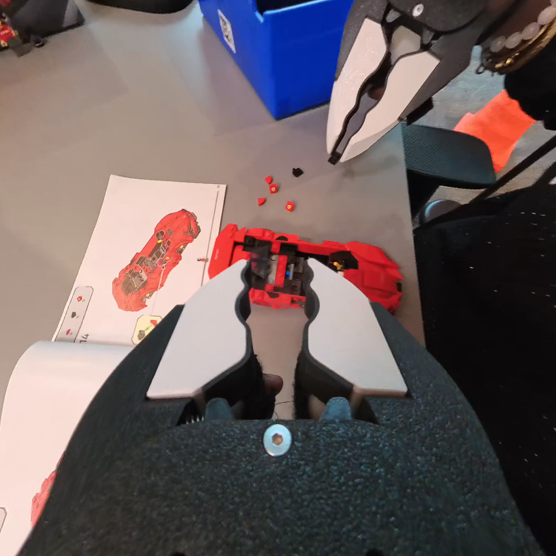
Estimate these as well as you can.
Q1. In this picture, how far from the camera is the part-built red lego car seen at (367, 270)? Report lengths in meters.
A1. 0.204 meters from the camera.

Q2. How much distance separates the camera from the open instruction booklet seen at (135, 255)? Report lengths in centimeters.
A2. The depth is 23.0 centimeters.

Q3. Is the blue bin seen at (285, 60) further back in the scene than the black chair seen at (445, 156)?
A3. Nope

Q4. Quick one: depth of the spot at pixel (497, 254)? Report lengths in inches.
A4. About 8.2 inches.

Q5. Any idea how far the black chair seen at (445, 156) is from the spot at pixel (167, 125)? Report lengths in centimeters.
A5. 38.0 centimeters or so.

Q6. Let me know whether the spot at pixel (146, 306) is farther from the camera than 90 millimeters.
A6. Yep

